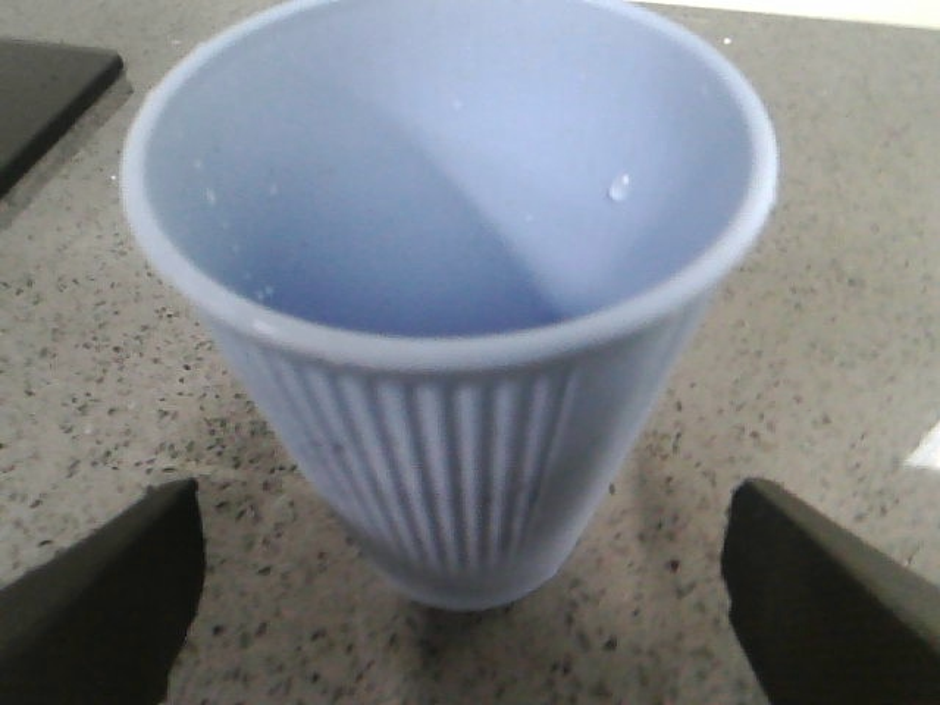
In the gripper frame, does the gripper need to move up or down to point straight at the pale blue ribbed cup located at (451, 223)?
In the gripper frame, the vertical direction toward the pale blue ribbed cup located at (451, 223) is up.

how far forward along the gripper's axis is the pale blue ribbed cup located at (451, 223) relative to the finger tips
The pale blue ribbed cup located at (451, 223): 4.4 cm.

